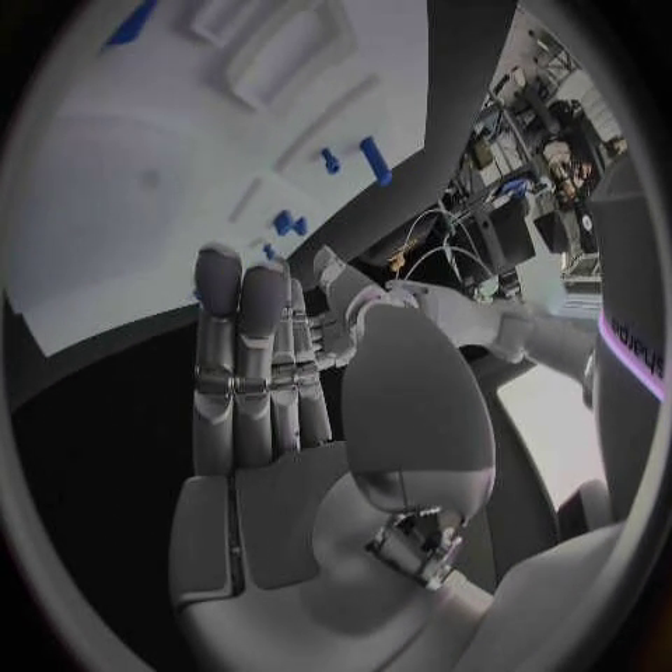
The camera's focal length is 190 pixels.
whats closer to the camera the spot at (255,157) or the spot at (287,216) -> the spot at (255,157)
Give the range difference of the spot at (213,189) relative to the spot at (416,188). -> -23.8cm
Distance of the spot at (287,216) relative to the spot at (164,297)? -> 18.3cm
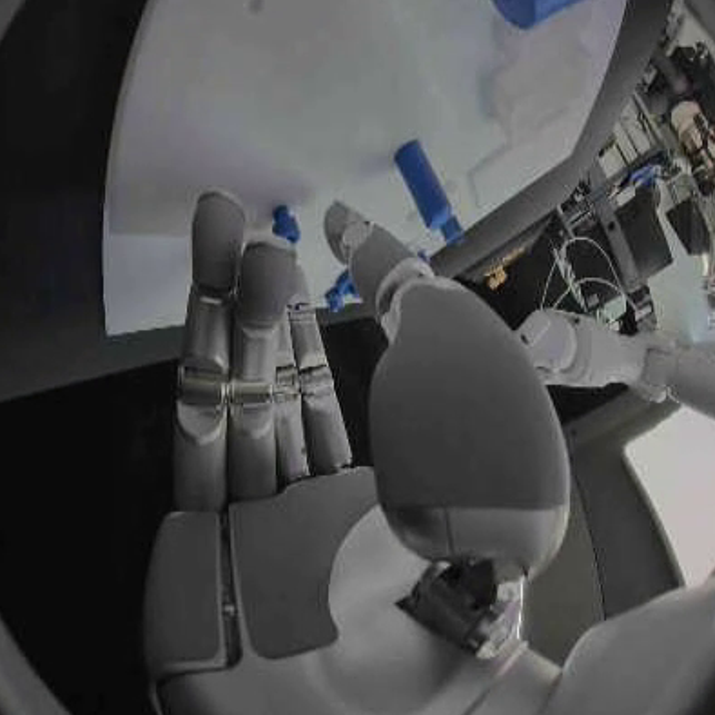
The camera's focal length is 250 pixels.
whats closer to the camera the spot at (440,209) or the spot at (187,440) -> the spot at (187,440)
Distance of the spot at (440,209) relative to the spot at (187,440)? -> 12.9cm
